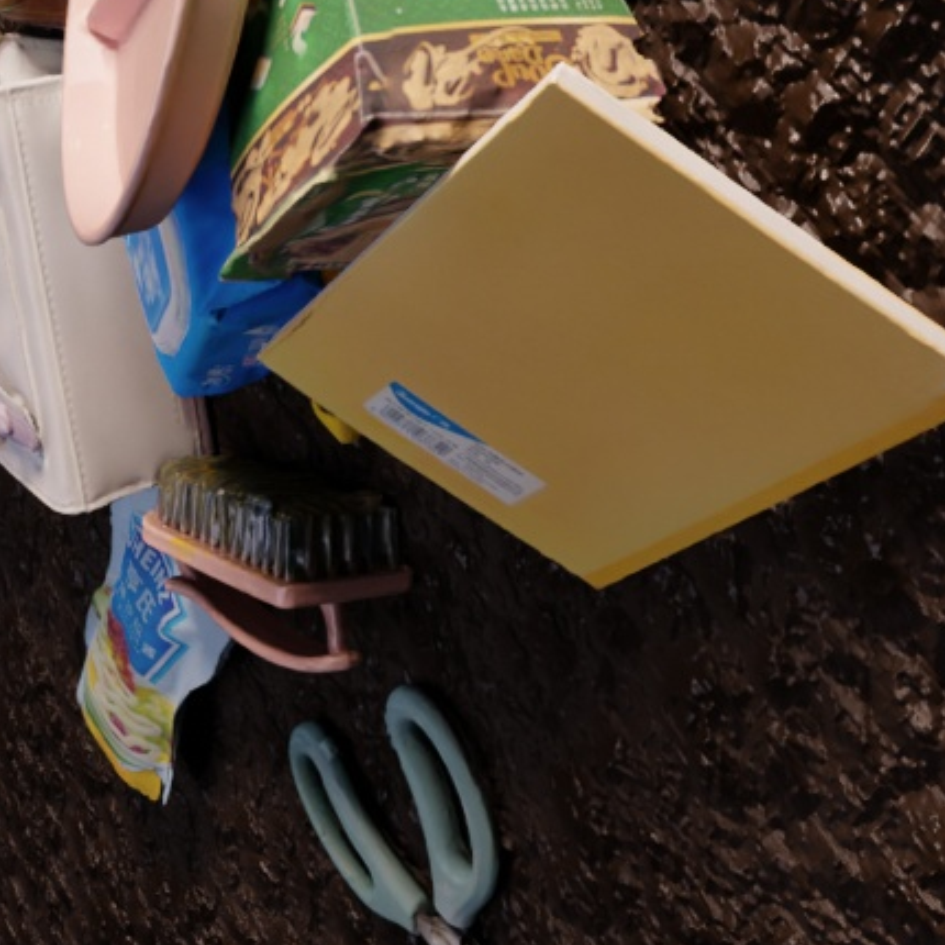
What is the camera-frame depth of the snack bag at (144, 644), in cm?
99.2
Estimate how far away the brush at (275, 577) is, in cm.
84.2
